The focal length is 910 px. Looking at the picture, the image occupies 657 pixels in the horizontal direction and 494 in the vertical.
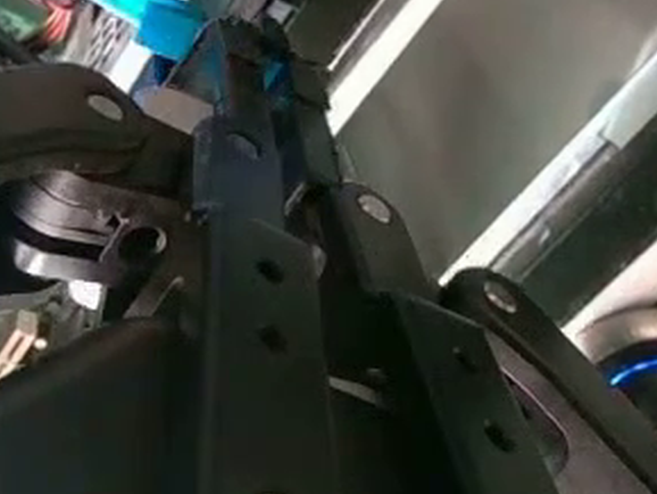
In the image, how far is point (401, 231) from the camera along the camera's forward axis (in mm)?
129

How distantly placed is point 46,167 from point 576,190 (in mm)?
116

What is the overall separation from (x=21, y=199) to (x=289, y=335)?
3.9cm

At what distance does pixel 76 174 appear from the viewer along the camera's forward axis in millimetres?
102

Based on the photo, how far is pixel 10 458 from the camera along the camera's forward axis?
0.219 feet

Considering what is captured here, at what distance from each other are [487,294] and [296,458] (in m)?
0.057

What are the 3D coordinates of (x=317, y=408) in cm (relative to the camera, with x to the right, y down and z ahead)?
(-0.1, 1.3, 7.9)

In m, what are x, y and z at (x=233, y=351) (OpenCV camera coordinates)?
(-0.008, 0.009, 0.079)

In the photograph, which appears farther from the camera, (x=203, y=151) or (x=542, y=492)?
(x=203, y=151)

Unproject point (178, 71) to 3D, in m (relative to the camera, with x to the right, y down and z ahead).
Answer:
(-0.024, -0.028, 0.141)

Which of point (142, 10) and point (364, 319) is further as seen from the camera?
point (142, 10)

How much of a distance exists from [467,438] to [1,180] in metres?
0.054

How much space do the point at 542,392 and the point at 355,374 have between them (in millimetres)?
24

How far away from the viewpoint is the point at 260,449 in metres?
0.072

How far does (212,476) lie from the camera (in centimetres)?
6.6

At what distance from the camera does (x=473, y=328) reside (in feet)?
0.346

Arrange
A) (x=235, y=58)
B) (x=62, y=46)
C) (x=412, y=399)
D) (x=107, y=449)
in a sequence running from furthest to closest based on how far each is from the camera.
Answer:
1. (x=62, y=46)
2. (x=235, y=58)
3. (x=412, y=399)
4. (x=107, y=449)

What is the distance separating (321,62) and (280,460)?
0.373 ft

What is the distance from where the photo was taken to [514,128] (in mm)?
231

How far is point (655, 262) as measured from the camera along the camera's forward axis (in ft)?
1.491

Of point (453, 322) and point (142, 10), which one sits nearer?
point (453, 322)

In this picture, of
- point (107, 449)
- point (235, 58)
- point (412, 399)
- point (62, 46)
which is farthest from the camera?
point (62, 46)

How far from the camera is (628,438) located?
11.1 cm
